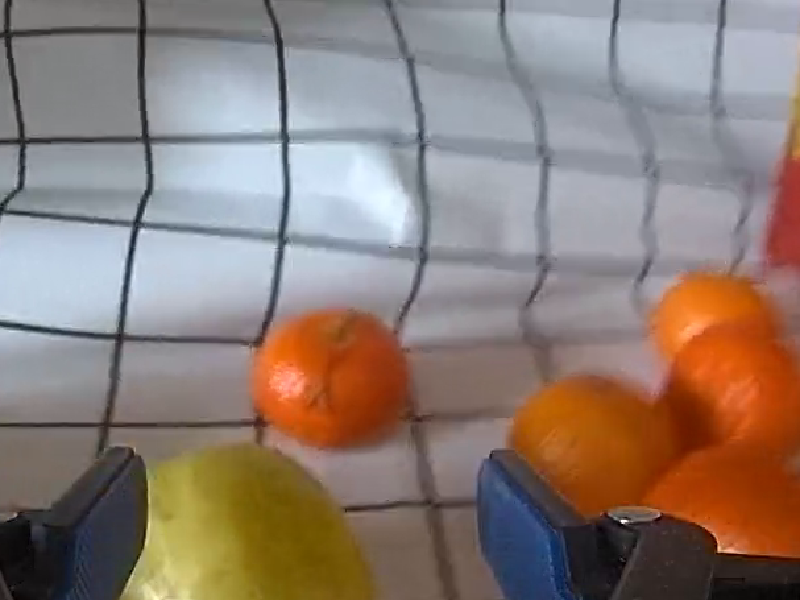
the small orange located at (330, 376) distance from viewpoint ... 10.6 inches
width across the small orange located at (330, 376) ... 1.7 inches
